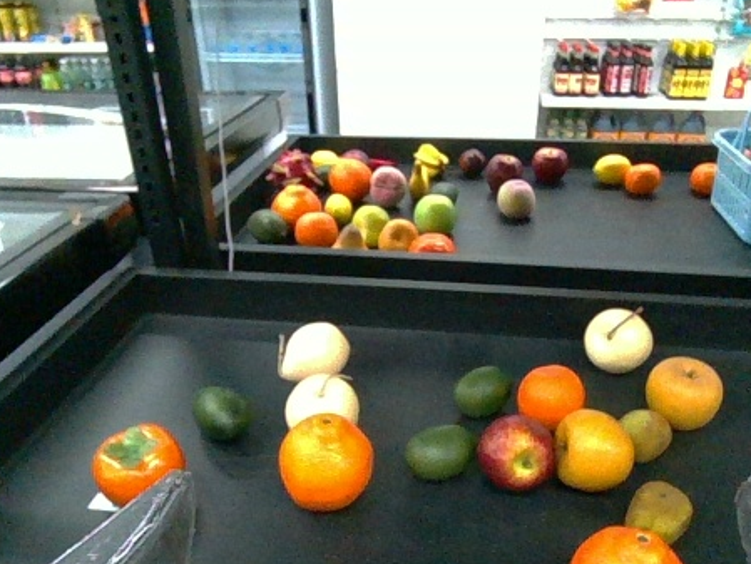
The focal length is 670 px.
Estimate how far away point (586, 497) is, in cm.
70.1
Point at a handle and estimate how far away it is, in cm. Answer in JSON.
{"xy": [738, 139], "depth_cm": 142.8}
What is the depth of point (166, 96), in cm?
94.8
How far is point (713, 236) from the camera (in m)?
1.318
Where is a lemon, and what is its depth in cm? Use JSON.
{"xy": [613, 168], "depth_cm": 159.2}
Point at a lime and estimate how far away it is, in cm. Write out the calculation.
Position in the image: (482, 390)
Edges: (462, 412), (502, 372)
Size in the image = sqrt((502 - 462)^2 + (412 - 372)^2) = 57 px
True size: about 7.2 cm
Depth = focal length * true size / size in the image = 670 * 7.2 / 57 = 84.6 cm
